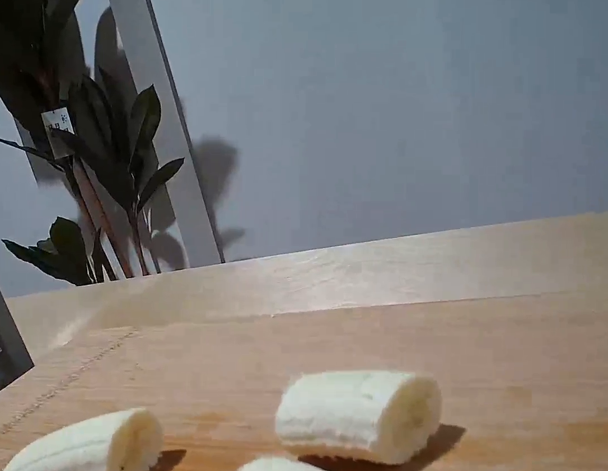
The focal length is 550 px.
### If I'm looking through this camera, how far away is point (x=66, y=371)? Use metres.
It's roughly 0.297 metres from the lens.

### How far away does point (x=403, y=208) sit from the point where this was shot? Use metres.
I'd say 1.600 metres.

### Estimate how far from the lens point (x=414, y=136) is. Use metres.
1.535 metres from the camera.

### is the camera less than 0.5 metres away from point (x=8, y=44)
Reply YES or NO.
NO

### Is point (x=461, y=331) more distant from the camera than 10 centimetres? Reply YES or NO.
YES

